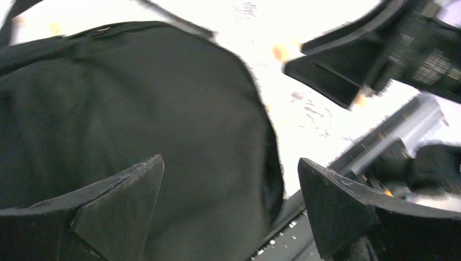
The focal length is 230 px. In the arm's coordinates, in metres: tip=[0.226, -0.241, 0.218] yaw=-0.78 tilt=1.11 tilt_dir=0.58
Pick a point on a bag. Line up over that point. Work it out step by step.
Bag: at (124, 92)
Where the gripper would land: (189, 169)
Gap right in the image ≈ -0.070 m
Gap up in the image ≈ 0.080 m
Image right, in the arm's axes = (cos(yaw), sin(yaw)) = (cos(-0.78), sin(-0.78)) = (0.711, -0.703)
Image up, in the arm's axes = (-sin(yaw), cos(yaw)) = (0.703, 0.711)
Move = gap right × image right + gap up × image up = -0.070 × (0.711, -0.703) + 0.080 × (0.703, 0.711) = (0.006, 0.106) m
Goal = tip + move = (0.226, -0.241) + (0.006, 0.106) = (0.232, -0.135) m
Length of the move = √(0.006² + 0.106²) = 0.106 m
Lined up before the move (within 0.02 m)? 0.106 ≥ 0.02, so no
